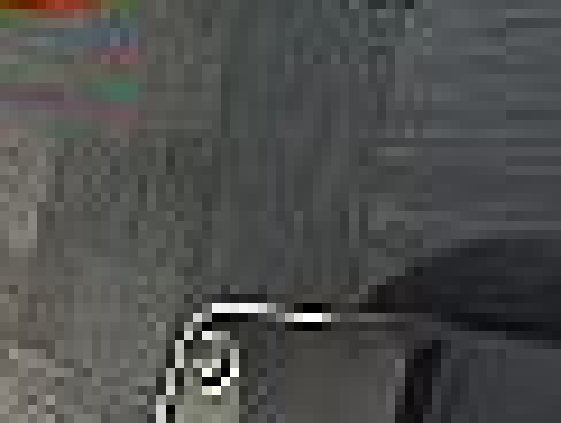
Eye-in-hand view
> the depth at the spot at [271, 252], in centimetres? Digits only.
104.8
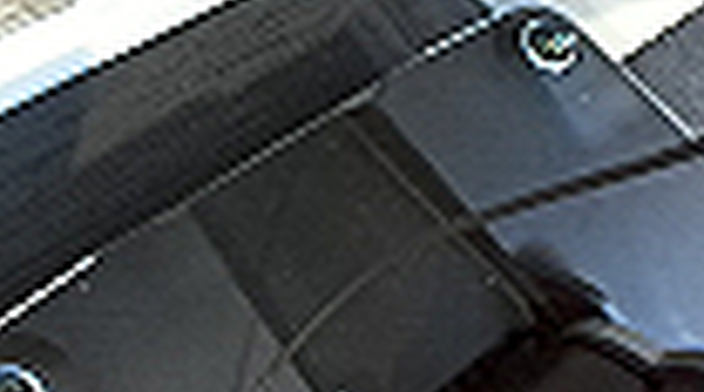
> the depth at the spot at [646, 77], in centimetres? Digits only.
99.7
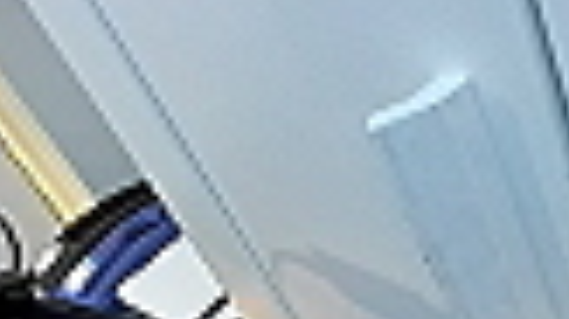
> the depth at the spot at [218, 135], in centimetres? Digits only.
35.3
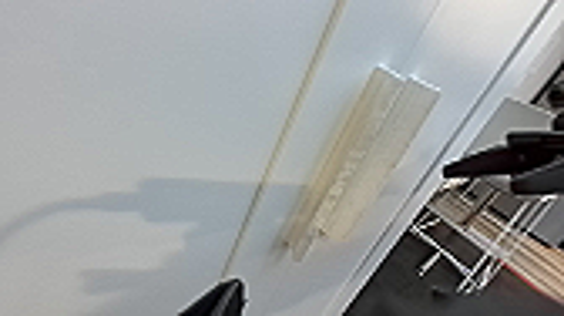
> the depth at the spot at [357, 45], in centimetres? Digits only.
23.4
